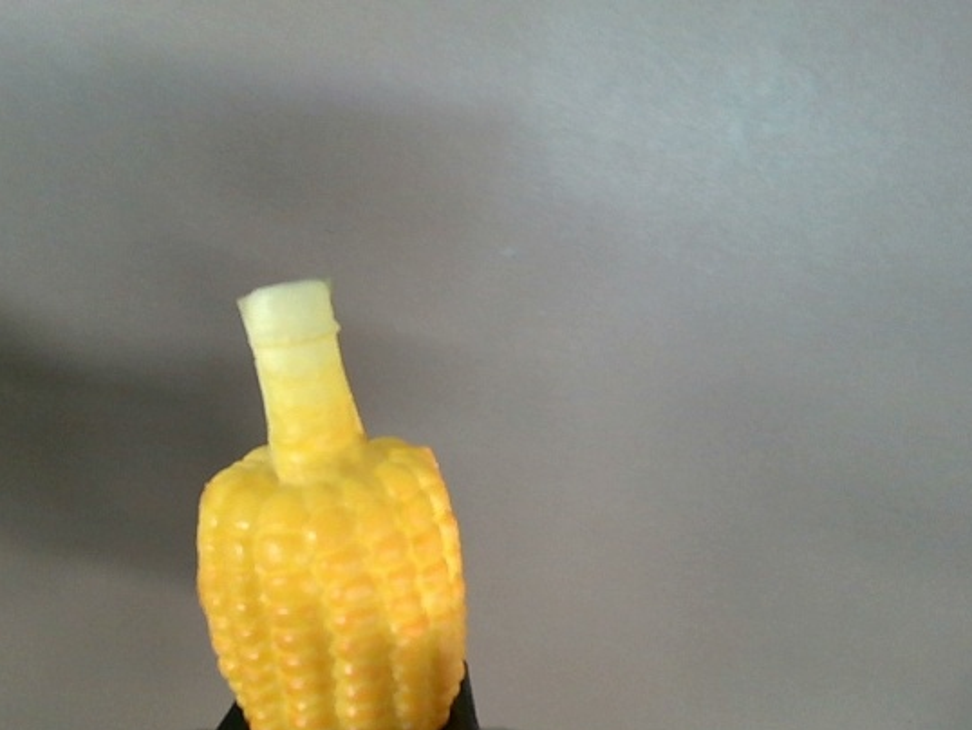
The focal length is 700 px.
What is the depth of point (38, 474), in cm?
38.0
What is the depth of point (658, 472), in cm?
34.0
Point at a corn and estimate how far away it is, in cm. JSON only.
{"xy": [327, 533], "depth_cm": 11.0}
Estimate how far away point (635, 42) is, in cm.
26.8
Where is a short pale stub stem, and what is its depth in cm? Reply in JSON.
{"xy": [288, 317], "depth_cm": 11.6}
